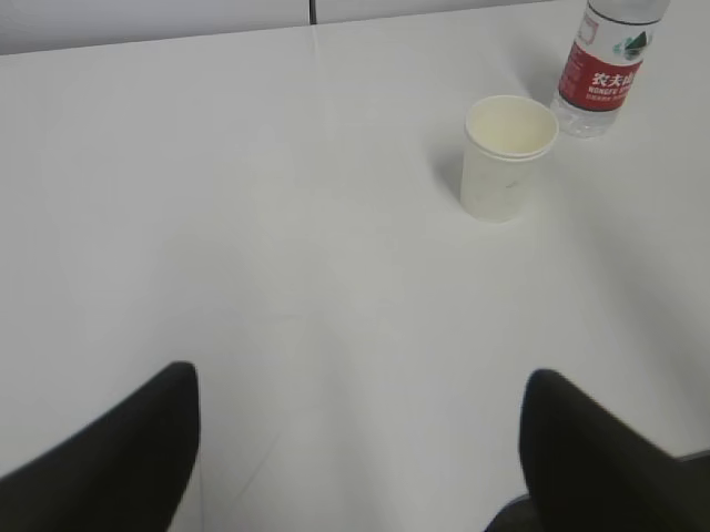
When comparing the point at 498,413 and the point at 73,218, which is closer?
the point at 498,413

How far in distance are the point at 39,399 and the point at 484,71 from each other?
0.525 m

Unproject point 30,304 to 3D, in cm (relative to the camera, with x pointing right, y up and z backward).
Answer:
(-24.0, -4.2, -40.7)

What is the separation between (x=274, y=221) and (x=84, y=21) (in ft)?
1.340

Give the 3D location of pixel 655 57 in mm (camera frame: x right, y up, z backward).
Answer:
(342, 218, -628)

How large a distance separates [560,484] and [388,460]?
25.5 cm

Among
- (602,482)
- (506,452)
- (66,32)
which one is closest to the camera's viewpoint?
(602,482)

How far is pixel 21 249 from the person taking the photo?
0.442m

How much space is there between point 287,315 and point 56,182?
262 mm

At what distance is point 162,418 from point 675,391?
0.365 metres

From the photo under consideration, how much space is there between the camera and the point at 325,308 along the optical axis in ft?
1.323

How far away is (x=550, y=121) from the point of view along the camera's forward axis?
418 millimetres

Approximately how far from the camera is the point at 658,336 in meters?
0.386

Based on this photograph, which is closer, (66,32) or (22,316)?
(22,316)

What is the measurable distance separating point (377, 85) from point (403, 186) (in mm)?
163

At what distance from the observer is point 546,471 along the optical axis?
0.096 m

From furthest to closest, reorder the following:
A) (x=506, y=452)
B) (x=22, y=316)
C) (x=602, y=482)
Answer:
1. (x=22, y=316)
2. (x=506, y=452)
3. (x=602, y=482)

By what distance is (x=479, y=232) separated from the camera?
453 mm

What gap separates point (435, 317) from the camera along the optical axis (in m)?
0.398

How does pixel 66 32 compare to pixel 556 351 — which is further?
pixel 66 32

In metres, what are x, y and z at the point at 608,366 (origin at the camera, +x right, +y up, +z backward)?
(0.171, -0.080, -0.371)

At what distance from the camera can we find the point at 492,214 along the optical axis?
453 millimetres

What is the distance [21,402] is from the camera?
35.6 cm
